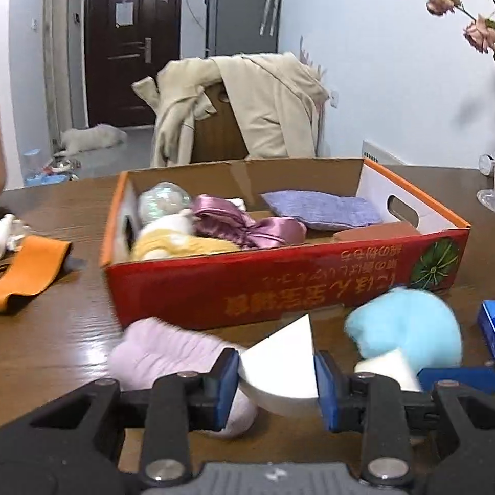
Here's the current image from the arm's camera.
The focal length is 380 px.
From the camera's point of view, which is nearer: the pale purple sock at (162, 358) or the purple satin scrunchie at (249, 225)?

The pale purple sock.

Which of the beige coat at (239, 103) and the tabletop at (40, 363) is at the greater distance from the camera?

The beige coat.

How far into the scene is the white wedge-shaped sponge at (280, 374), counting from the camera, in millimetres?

141 millimetres.

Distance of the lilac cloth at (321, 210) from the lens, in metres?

0.443 metres.

